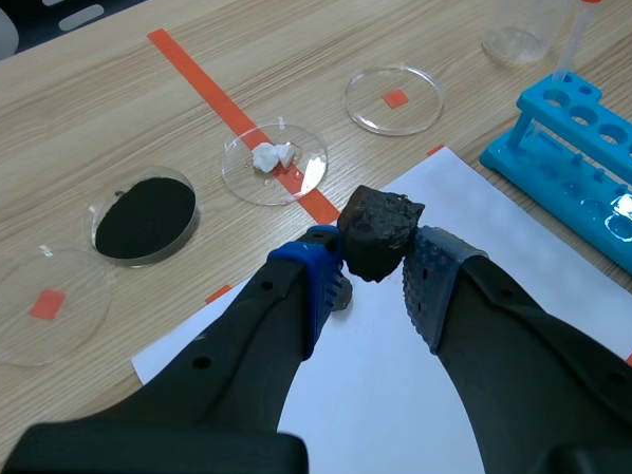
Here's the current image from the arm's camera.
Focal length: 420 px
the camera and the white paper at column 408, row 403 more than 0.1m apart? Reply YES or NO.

YES

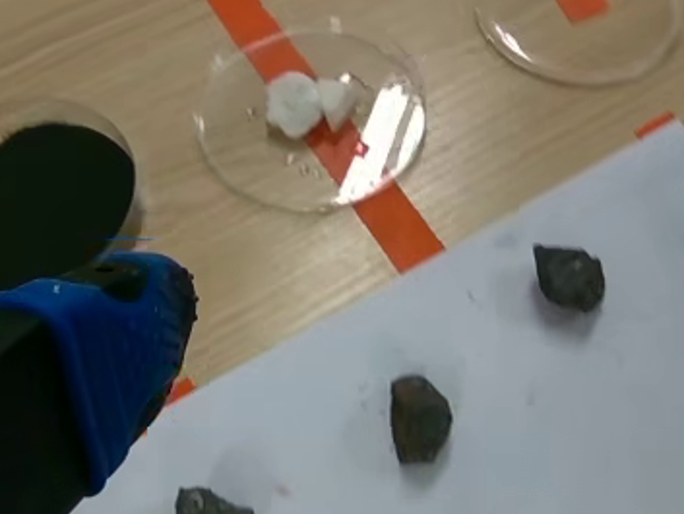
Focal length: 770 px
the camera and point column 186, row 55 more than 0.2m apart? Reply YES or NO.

YES

